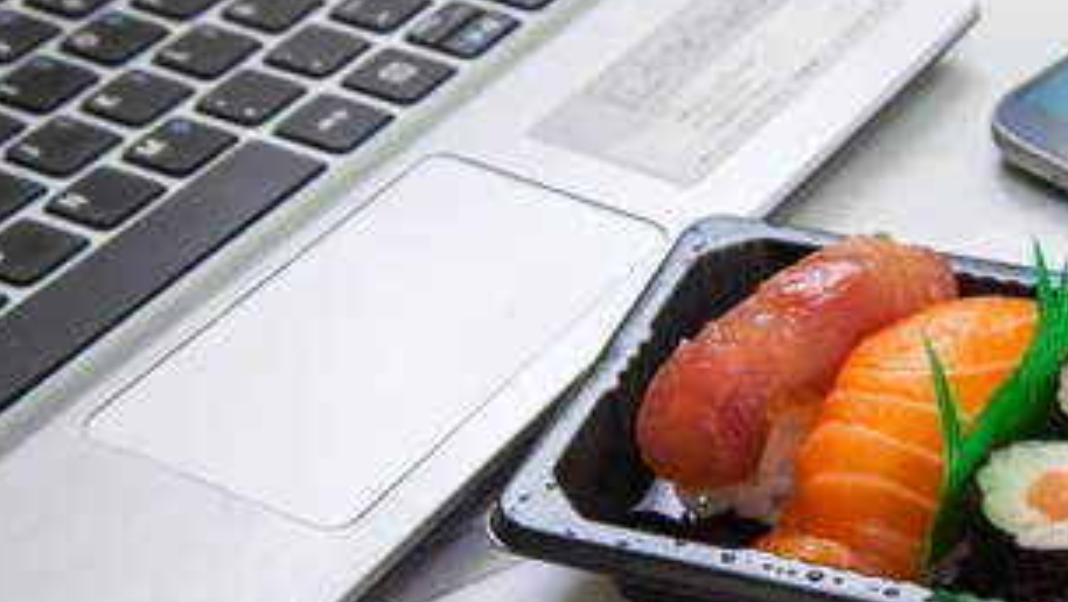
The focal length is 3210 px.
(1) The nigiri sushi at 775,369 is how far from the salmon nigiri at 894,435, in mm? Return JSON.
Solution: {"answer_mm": 25}
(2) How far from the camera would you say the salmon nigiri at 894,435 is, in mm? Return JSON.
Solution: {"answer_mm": 533}
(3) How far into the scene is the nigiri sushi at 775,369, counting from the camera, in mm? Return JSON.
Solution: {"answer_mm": 542}
